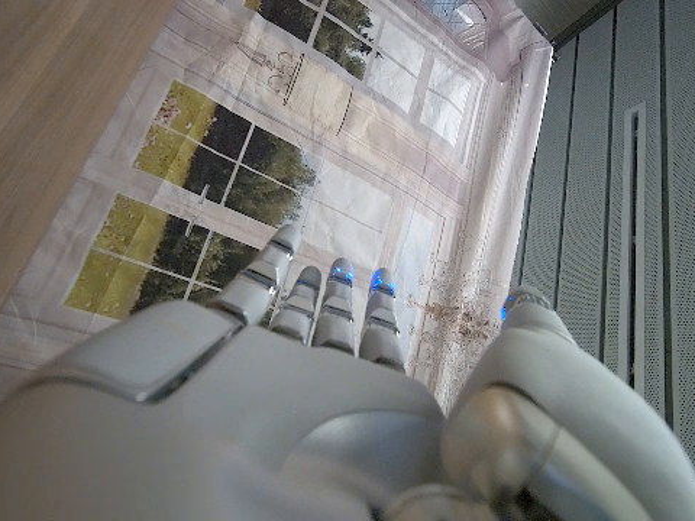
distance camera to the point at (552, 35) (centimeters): 197.6
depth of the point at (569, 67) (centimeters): 176.8
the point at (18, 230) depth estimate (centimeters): 38.5
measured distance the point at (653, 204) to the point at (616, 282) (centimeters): 30.7
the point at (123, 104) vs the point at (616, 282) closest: point at (123, 104)
